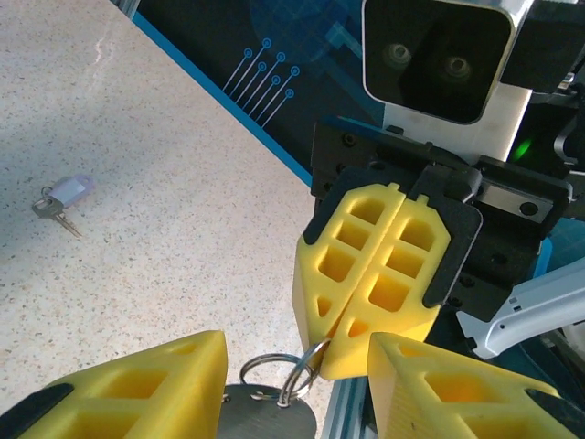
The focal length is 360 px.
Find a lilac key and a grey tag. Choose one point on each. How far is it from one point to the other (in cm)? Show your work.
Lilac key: at (71, 189), depth: about 37.3 cm
Grey tag: at (247, 418), depth: about 9.3 cm
Difference across the image: about 23.7 cm
Depth difference = 37.3 - 9.3 = 28.0 cm
Distance = sqrt(difference across the image^2 + depth difference^2) = sqrt(23.7^2 + 28.0^2) = 36.7 cm
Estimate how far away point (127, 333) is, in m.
0.332
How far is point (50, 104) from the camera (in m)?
0.431
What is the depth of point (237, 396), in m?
0.095
